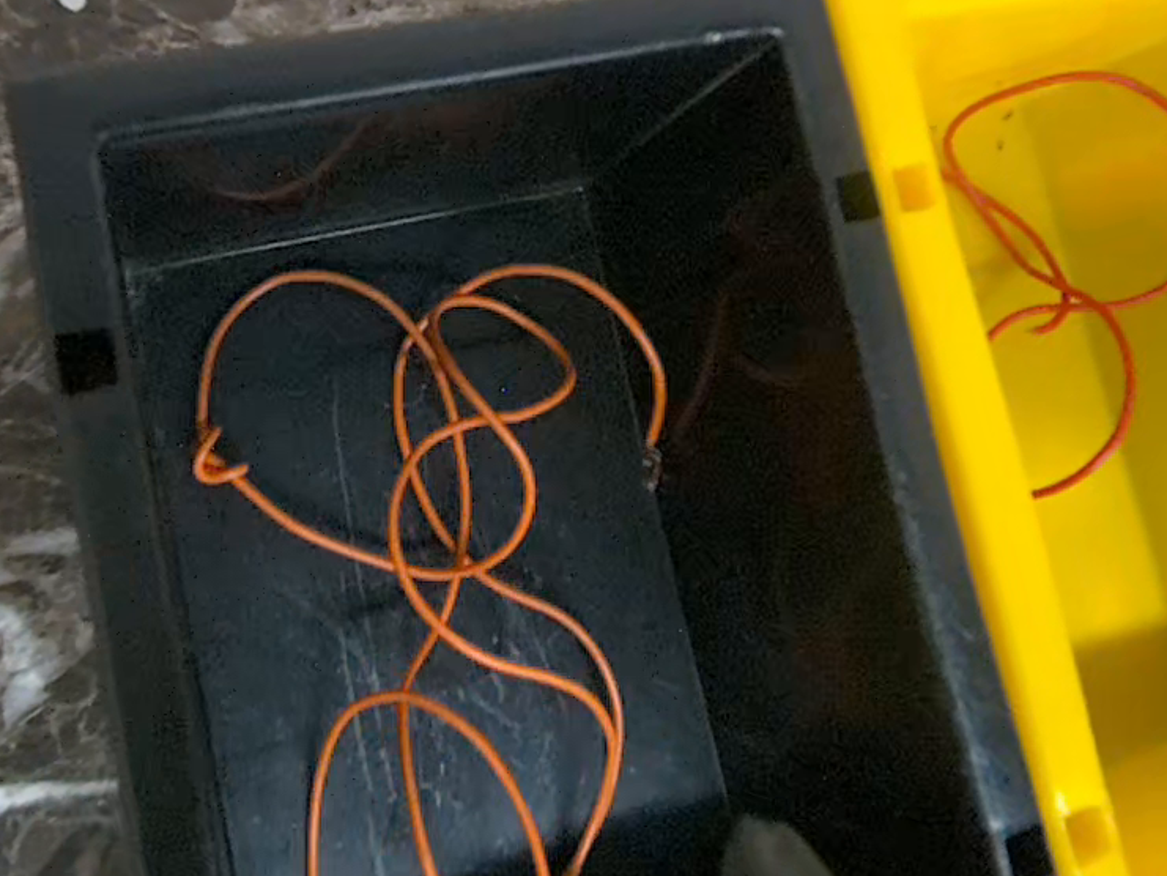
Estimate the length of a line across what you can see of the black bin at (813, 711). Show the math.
Physical span ≈ 11.7 cm
Edges: (111, 687), (961, 551)
Span in the image = √((961 - 111)² + (687 - 551)²) = 861 px
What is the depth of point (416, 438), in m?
0.212
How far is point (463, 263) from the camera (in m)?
0.221
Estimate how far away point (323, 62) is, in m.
0.141
